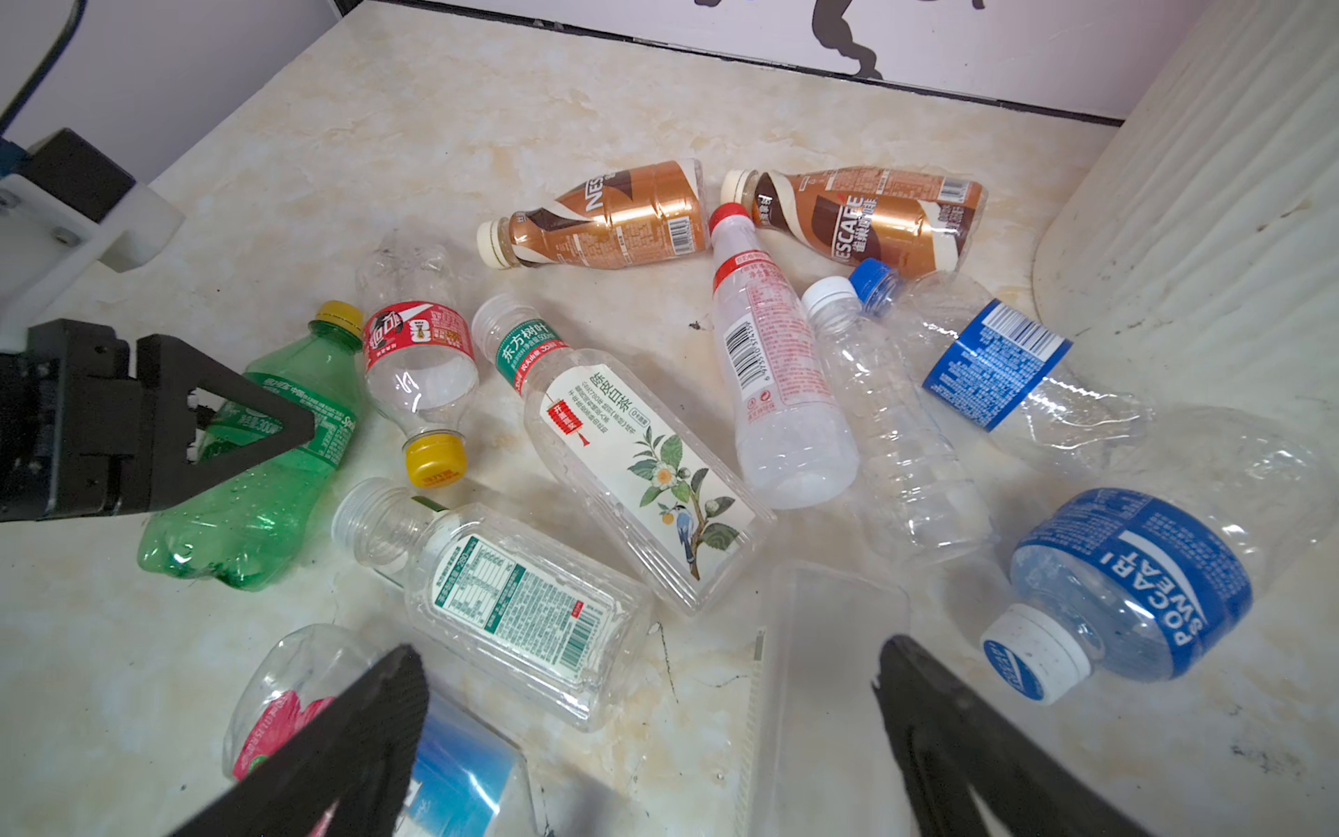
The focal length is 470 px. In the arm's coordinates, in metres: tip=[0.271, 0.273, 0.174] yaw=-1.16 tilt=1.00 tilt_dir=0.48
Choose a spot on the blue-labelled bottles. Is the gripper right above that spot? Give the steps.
Blue-labelled bottles: at (1130, 579)
Where the gripper would land: (677, 680)
Gap right in the picture ≈ 0.180 m
Gap up in the picture ≈ 0.031 m
Picture right, in the arm's axes = (cos(yaw), sin(yaw)) = (cos(-1.16), sin(-1.16)) = (0.399, -0.917)
Picture up, in the arm's axes = (-sin(yaw), cos(yaw)) = (0.917, 0.399)
Move = gap right × picture right + gap up × picture up = 0.180 × (0.399, -0.917) + 0.031 × (0.917, 0.399) = (0.100, -0.153) m
Goal = tip + move = (0.271, 0.273) + (0.100, -0.153) = (0.371, 0.120) m
Length of the move = √(0.100² + (-0.153)²) = 0.183 m
Lined up (within 0.02 m)? 0.183 ≥ 0.02, so no
